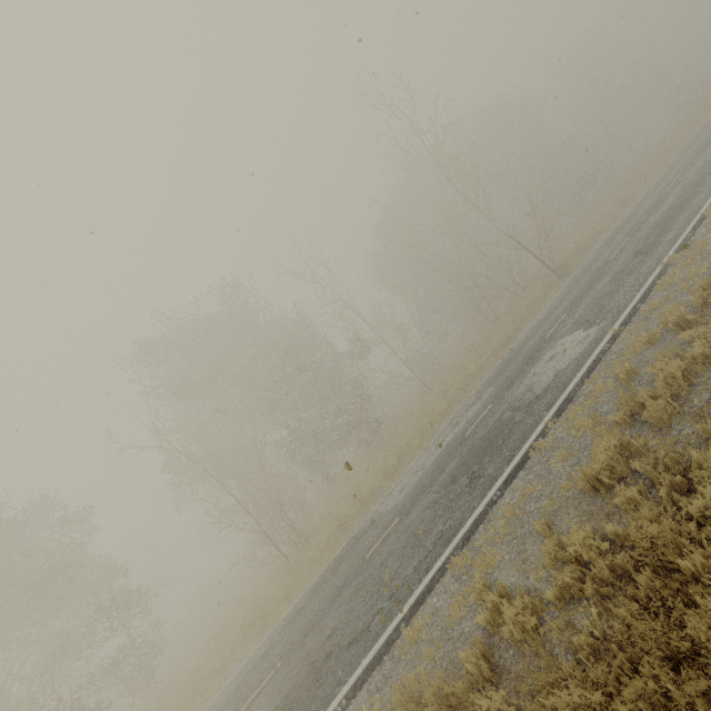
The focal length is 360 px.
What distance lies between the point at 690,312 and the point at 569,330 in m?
4.40

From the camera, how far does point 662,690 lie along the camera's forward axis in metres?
3.09

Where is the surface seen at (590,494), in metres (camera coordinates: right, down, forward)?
(3.88, 2.30, 5.87)

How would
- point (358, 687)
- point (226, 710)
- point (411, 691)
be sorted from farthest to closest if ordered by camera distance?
point (226, 710) → point (358, 687) → point (411, 691)

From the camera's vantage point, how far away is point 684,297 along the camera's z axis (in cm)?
834

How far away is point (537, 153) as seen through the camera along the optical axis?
1368 inches

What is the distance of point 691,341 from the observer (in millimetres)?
6867

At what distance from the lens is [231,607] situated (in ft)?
69.8

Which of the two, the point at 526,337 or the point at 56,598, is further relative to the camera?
the point at 56,598

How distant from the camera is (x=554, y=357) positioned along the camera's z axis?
1125 cm

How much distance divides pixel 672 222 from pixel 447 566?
13722 millimetres

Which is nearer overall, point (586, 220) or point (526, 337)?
point (526, 337)

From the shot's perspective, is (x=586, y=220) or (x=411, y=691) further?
(x=586, y=220)

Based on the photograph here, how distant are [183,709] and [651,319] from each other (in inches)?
832

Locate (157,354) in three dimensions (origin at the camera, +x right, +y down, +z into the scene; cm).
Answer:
(-1289, -4, 2311)

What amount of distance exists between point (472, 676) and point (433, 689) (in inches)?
33.4

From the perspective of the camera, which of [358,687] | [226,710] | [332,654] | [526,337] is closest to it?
[358,687]

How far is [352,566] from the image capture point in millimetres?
11094

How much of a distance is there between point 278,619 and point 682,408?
14550 mm

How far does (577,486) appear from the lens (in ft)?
20.6

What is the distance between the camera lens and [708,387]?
5.68 metres

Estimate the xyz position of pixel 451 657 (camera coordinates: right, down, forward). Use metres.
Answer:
(1.50, 4.71, 5.55)

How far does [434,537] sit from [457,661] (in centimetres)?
312
